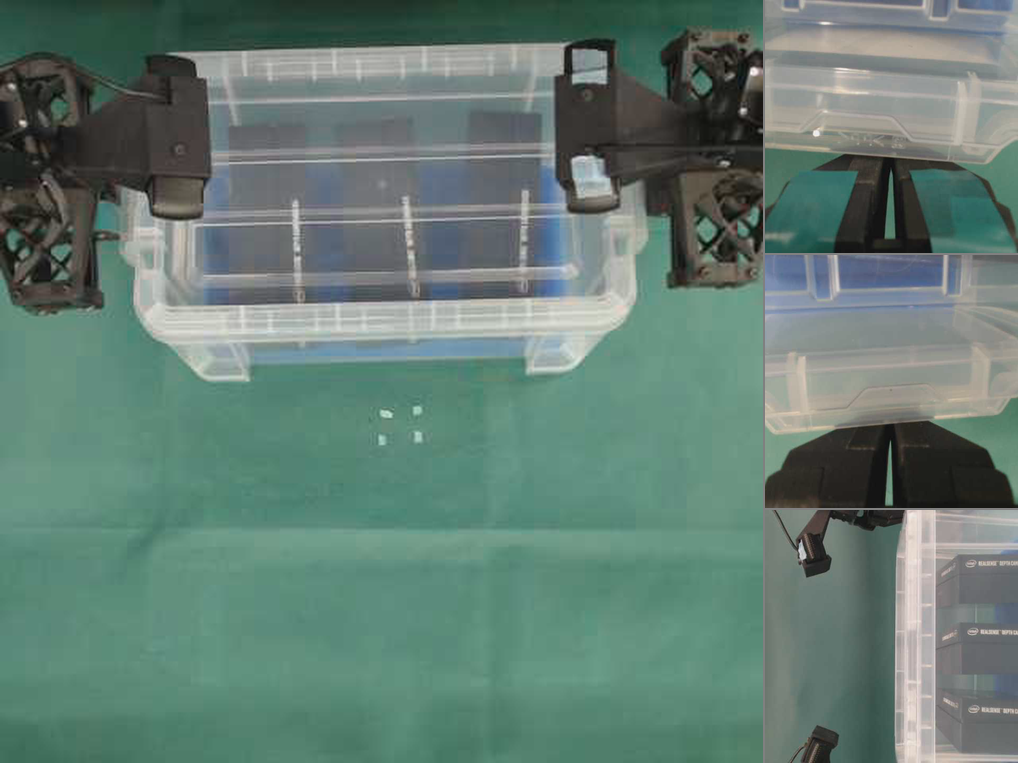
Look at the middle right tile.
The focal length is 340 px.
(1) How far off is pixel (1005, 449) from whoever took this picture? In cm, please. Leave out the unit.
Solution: 32.7
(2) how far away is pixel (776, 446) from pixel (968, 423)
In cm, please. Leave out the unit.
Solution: 17.2
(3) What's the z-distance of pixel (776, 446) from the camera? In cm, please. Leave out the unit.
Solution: 29.4
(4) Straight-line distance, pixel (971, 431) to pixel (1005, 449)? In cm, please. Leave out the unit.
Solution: 4.1
